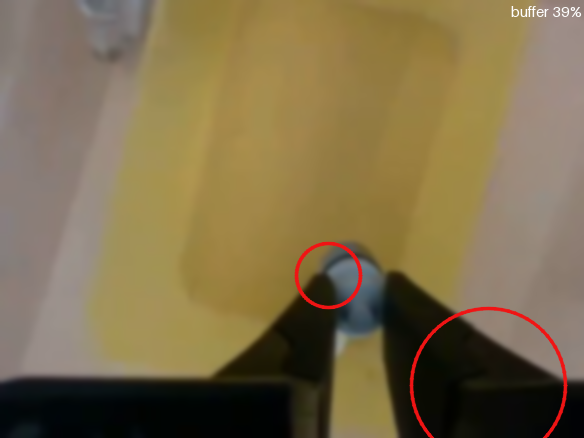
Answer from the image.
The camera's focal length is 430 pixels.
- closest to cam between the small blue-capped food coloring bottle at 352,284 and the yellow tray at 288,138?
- The small blue-capped food coloring bottle.
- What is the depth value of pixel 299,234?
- 8.3 inches.
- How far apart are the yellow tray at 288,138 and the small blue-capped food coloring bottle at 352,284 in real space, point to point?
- 4.8 inches.
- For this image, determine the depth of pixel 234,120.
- 8.3 inches.
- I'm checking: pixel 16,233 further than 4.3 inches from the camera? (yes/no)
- Yes.
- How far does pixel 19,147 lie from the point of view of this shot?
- 8.7 inches.
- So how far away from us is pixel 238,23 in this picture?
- 8.3 inches.
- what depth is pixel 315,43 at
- 8.1 inches.
